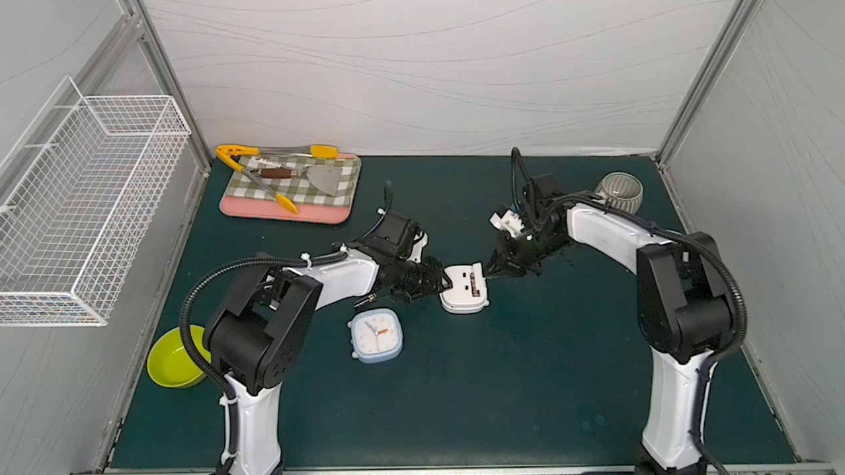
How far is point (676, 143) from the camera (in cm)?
120.9
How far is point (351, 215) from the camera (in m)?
1.116
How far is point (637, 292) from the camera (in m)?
0.587
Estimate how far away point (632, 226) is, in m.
0.645
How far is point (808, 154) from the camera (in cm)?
82.9
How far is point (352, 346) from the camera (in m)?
0.884
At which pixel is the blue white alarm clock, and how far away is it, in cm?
(376, 336), 89.5 cm
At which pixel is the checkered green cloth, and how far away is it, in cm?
(348, 194), 114.4 cm
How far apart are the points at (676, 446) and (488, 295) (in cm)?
41.2
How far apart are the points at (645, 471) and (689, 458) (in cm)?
6.3
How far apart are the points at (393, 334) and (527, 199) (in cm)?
35.2
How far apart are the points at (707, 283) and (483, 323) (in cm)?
46.4
